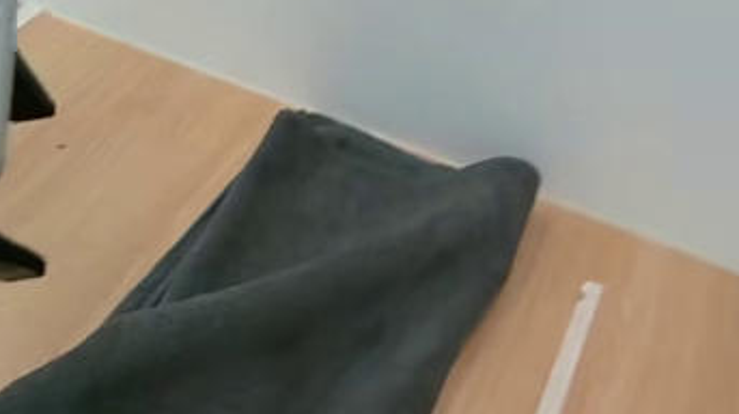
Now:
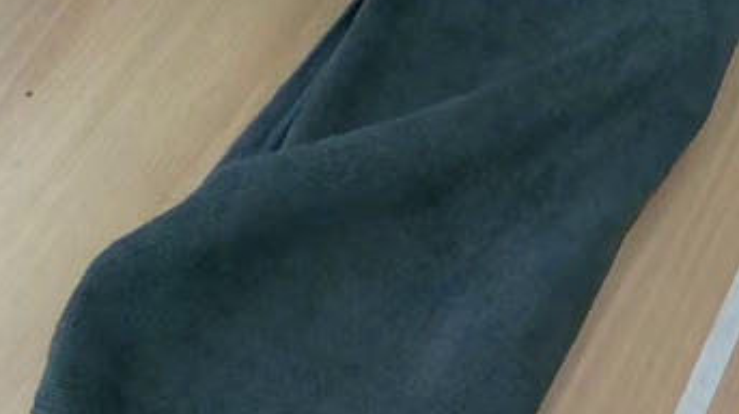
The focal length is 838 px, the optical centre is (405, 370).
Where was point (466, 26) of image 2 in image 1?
[312, 214]
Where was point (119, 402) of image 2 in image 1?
out of view
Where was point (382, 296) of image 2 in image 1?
out of view
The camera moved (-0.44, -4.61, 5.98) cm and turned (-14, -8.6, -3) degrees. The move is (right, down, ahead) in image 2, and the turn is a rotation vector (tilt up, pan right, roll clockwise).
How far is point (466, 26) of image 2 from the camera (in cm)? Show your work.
In image 1: (312, 214)
Lens distortion: small
With the camera's turn undone = (312, 214) rotated by (14, 8.6, 3) degrees = (451, -13)
Shift in y = -13 - 26 = -39 px
Pixels from centre = -13 - 370 = -383 px
Depth = (focal length · move down - pixels from centre · move ahead) / shift = (838 · (-4.61) - (-383) · 5.98) / (-39) = (-3863.18 - (-2290.34)) / (-39) = -1572.84 / (-39) = 40.3 cm
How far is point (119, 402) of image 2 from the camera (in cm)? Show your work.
In image 1: out of view, so can't triangulate
Estimated depth ≈ 32.8 cm
